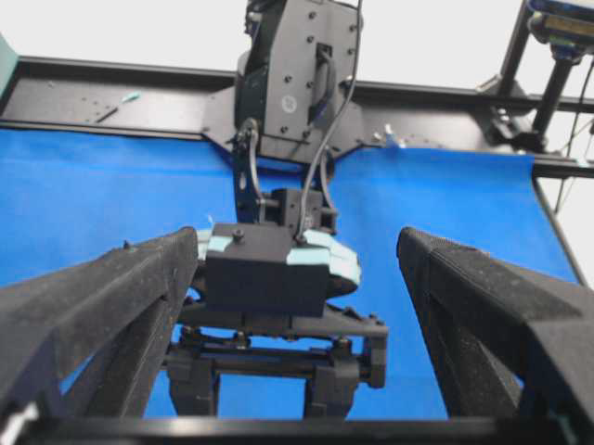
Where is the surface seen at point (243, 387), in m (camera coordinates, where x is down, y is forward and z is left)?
(0.137, 0.477, 0.035)

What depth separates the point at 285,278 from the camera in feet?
0.88

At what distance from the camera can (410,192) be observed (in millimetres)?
698

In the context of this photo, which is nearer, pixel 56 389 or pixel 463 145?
pixel 56 389

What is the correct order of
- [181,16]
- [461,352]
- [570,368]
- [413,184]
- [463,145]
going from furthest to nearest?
[181,16] → [463,145] → [413,184] → [461,352] → [570,368]

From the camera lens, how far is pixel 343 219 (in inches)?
25.69

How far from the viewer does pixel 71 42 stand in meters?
0.96

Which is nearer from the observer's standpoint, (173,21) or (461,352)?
(461,352)

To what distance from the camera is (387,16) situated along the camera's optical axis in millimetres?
975

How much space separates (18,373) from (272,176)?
616mm

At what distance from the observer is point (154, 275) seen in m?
0.13

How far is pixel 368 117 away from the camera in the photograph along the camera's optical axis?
838mm

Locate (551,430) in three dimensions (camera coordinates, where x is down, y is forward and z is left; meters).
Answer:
(0.030, 0.083, -0.037)

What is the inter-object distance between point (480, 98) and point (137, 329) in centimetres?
83.8

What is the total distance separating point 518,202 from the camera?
2.290 ft

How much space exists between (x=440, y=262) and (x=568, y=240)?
1.930 feet

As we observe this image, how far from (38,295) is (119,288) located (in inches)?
0.57

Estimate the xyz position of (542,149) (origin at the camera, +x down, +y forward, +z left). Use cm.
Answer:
(-9.5, 80.6, -34.9)

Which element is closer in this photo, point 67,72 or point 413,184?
point 413,184

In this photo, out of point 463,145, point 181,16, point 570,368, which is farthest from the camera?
point 181,16

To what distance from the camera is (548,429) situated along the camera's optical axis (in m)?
0.08

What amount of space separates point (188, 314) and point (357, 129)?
1.687 feet

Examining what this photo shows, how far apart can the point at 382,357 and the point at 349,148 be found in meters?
0.43
